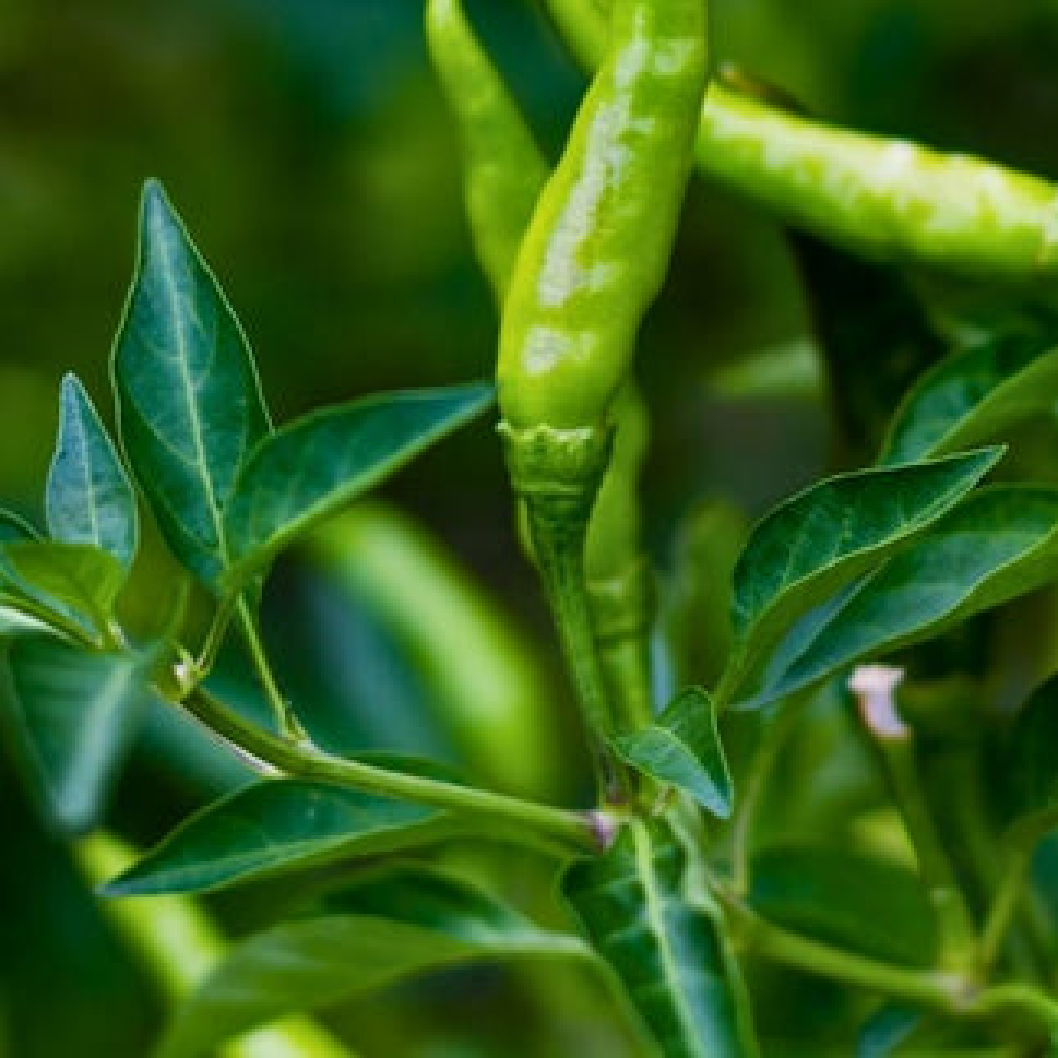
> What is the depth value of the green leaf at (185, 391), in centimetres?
Around 34 cm.
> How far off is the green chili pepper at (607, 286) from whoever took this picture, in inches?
Around 13 in.
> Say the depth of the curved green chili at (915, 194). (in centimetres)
Around 35 cm.
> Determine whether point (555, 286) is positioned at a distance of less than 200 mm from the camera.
No.
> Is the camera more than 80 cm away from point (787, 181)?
No.
